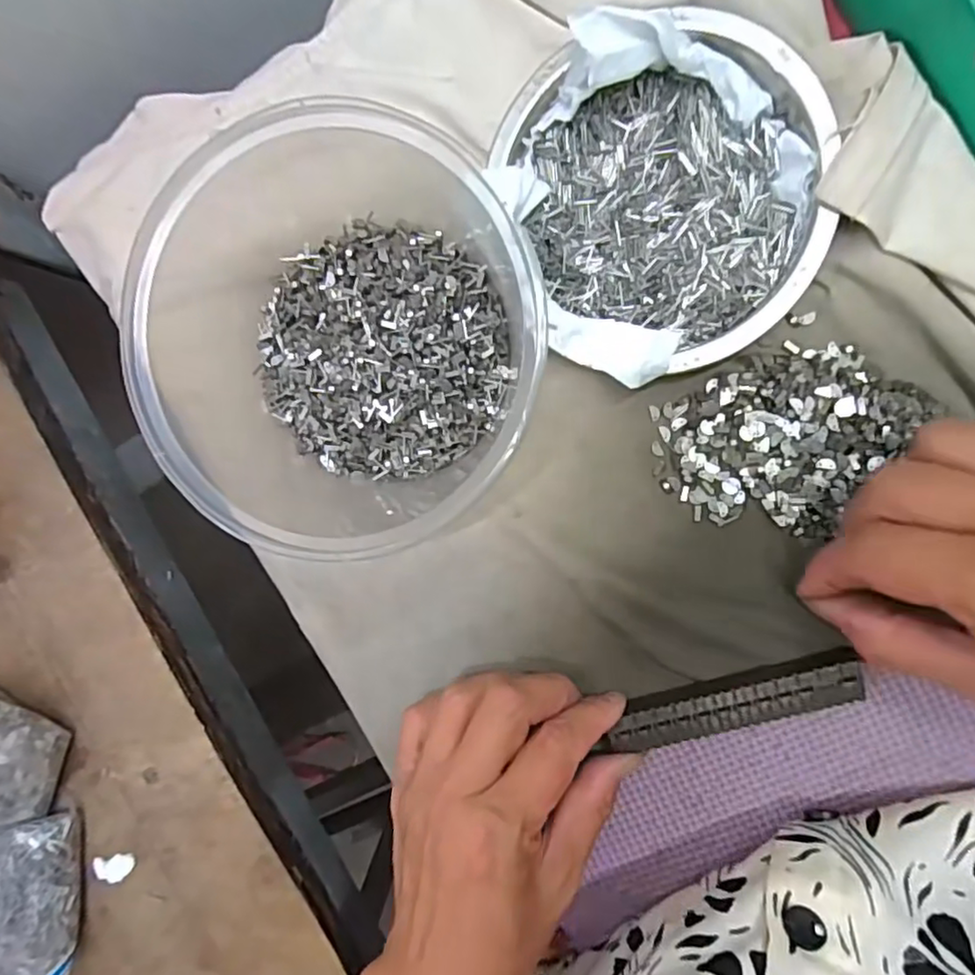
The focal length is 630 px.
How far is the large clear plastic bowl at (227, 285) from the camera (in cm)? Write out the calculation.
Edge pixels: (332, 95), (332, 558)
True size ≈ 16.9 cm
Apparent size = 558 − 95 = 463 px
Depth = focal length × true size ÷ apparent size = 630 × 16.9 ÷ 463 = 23.0 cm
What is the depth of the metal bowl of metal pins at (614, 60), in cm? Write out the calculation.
Edge pixels: (642, 9), (642, 387)
True size ≈ 13.4 cm
Apparent size = 387 − 9 = 378 px
Depth = focal length × true size ÷ apparent size = 630 × 13.4 ÷ 378 = 22.3 cm
